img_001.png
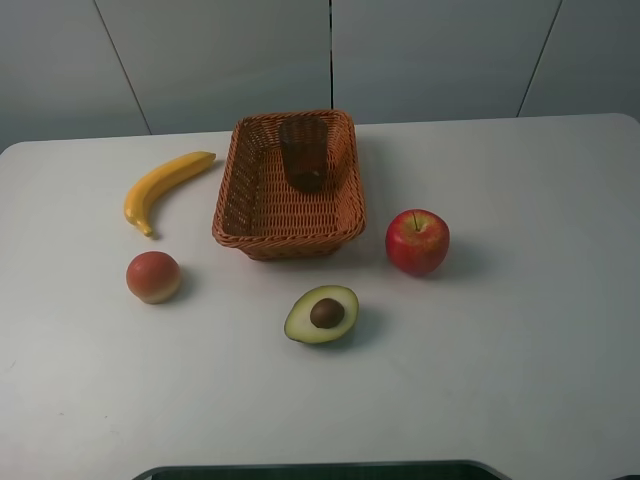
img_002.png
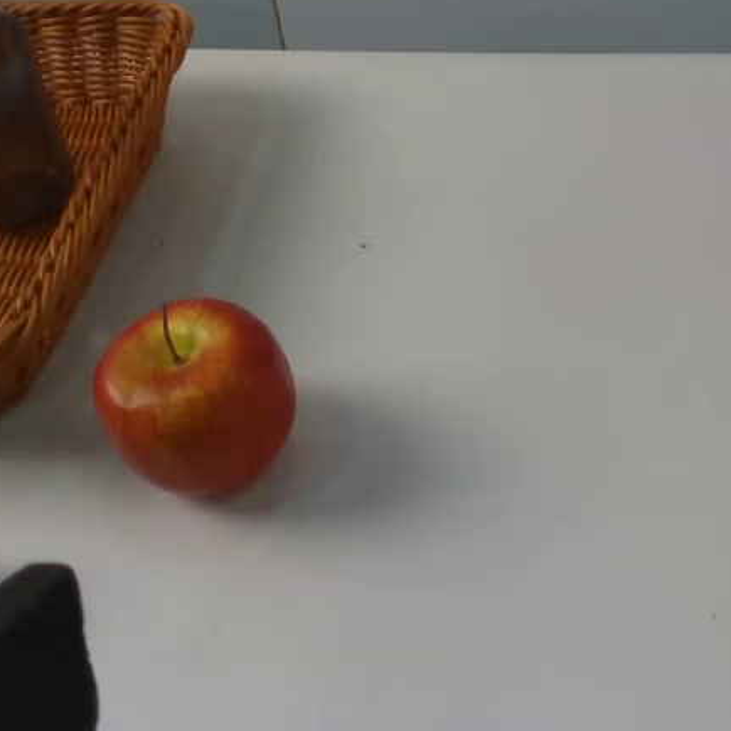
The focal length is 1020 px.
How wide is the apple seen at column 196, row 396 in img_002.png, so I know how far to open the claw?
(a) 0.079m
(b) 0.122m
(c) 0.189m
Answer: (a)
